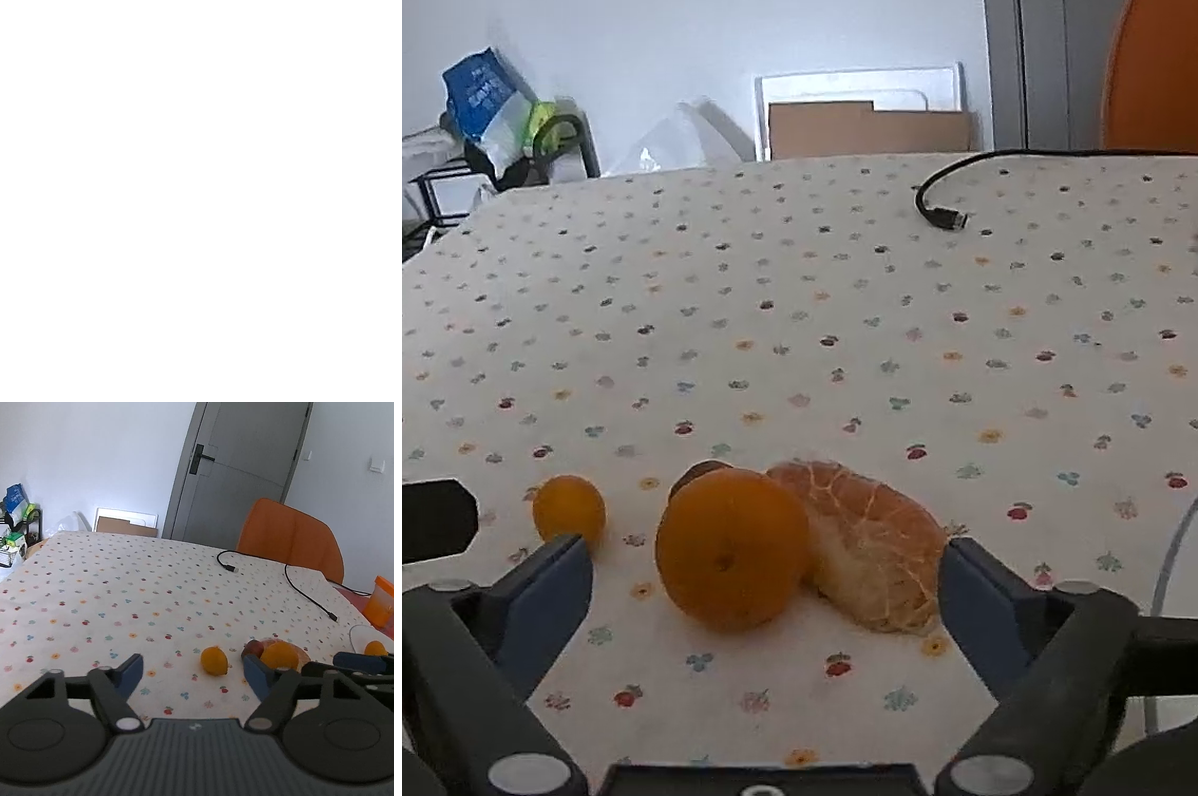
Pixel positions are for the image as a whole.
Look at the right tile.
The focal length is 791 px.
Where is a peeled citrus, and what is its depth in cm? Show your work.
Position in the image: (873, 545)
Endpoints: (822, 597), (886, 484)
Apparent size = √((886 − 822)² + (597 − 484)²) = 130 px
Real size ≈ 3.8 cm
Depth = focal length × real size / apparent size = 791 × 3.8 / 130 = 23.1 cm
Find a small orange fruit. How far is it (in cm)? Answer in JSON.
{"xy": [569, 507], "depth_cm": 24.8}
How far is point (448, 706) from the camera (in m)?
0.065
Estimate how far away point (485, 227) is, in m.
0.549
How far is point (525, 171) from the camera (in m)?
1.903
